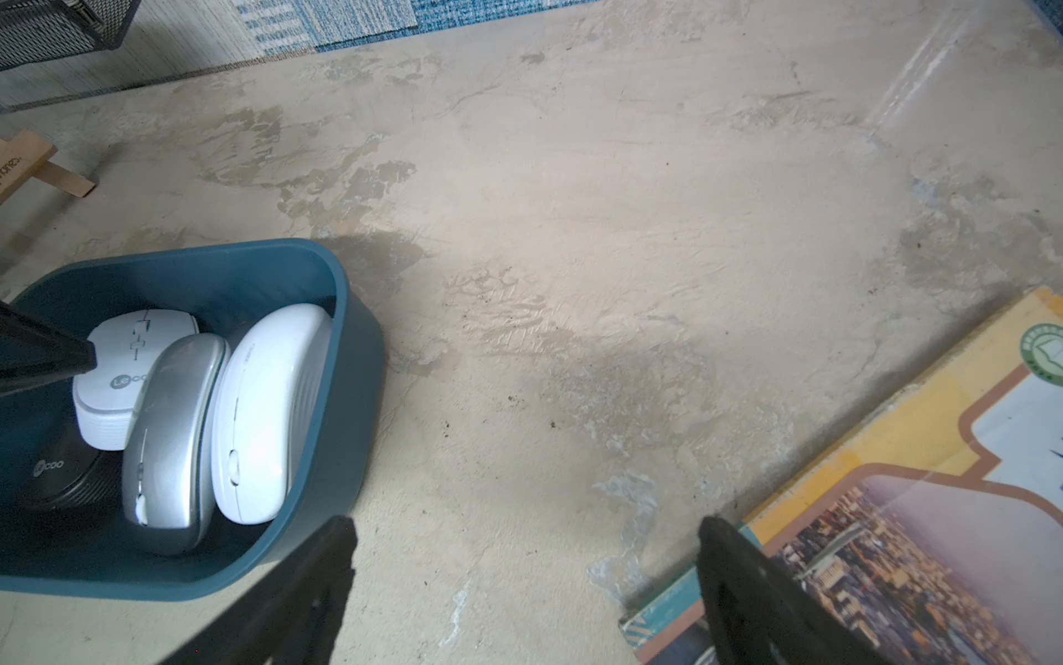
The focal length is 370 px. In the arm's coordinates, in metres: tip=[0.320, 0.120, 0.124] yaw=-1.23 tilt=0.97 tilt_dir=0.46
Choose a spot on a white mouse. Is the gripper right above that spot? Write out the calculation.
White mouse: pixel (267, 391)
Going straight down, the gripper lands at: (563, 546)
Error right in the picture ≈ -0.142 m
Error up in the picture ≈ 0.062 m
Picture right, in the arm's axes = (cos(yaw), sin(yaw)) = (cos(-1.23), sin(-1.23)) = (0.334, -0.942)
Picture up, in the arm's axes = (-sin(yaw), cos(yaw)) = (0.942, 0.334)
Move = error right × picture right + error up × picture up = -0.142 × (0.334, -0.942) + 0.062 × (0.942, 0.334) = (0.011, 0.154) m
Target = tip + move = (0.320, 0.120) + (0.011, 0.154) = (0.331, 0.274) m
Length of the move = √(0.011² + 0.154²) = 0.154 m
Lined up (within 0.02 m)? 0.154 ≥ 0.02, so no
